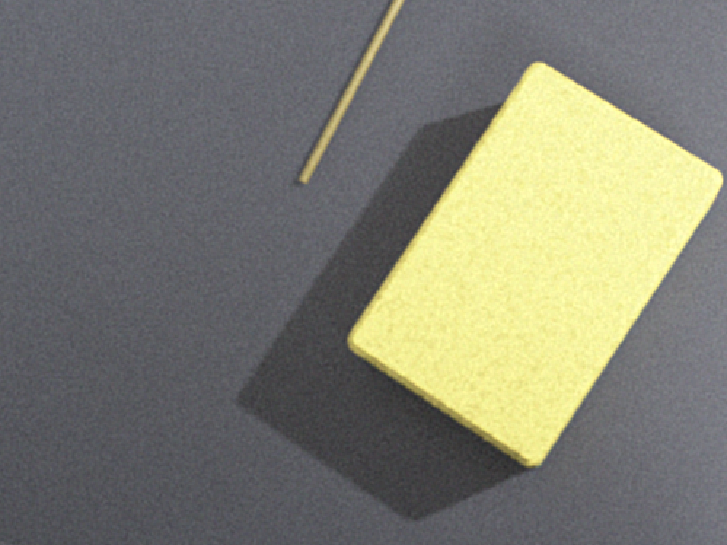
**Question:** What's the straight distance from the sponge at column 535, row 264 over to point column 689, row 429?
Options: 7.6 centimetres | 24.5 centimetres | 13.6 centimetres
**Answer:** 7.6 centimetres

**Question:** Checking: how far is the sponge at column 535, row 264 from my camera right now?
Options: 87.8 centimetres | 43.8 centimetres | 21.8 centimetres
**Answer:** 43.8 centimetres

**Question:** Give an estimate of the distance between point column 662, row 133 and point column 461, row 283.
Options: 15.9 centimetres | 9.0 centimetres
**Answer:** 9.0 centimetres

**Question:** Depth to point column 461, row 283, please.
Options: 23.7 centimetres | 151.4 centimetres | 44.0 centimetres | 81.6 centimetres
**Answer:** 44.0 centimetres

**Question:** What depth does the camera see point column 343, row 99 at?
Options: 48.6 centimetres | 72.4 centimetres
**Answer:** 48.6 centimetres

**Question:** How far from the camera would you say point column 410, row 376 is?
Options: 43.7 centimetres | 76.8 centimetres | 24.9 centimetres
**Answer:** 43.7 centimetres

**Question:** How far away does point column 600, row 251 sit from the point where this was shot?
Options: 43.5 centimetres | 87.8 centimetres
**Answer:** 43.5 centimetres

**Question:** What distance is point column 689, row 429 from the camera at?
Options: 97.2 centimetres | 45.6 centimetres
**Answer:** 45.6 centimetres

